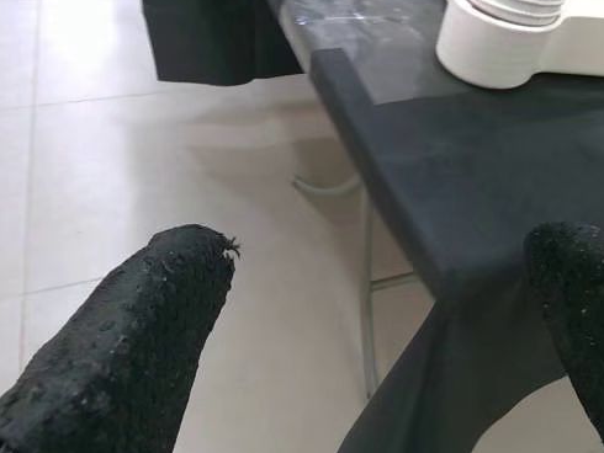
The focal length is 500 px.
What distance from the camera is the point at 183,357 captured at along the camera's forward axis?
3.12 inches

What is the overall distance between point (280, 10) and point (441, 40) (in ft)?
0.33

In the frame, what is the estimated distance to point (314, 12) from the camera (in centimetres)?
27.8

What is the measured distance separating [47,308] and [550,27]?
94.4cm

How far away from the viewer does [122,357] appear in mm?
64

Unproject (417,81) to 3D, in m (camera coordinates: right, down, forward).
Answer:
(0.057, -0.072, 0.242)

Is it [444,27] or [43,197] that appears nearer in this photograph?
[444,27]

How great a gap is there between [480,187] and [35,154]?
1174 millimetres

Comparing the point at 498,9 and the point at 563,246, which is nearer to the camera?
the point at 563,246

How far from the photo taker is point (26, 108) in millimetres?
1244

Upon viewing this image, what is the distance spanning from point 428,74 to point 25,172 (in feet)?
3.60

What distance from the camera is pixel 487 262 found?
18.3cm

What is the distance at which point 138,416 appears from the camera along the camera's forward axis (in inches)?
2.59

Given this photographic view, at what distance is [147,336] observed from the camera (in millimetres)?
69

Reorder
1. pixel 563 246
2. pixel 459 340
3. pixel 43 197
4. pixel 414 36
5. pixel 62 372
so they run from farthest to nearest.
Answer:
1. pixel 43 197
2. pixel 414 36
3. pixel 459 340
4. pixel 563 246
5. pixel 62 372

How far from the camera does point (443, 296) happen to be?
0.612ft

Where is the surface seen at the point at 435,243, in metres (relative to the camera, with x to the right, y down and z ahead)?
(0.051, 0.006, 0.190)

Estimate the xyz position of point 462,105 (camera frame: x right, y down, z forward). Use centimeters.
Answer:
(7.7, -5.8, 23.3)

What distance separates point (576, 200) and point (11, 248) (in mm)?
1045

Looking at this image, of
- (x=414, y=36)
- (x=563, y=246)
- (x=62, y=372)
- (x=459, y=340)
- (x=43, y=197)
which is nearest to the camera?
(x=62, y=372)

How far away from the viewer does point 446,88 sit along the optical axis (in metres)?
0.24
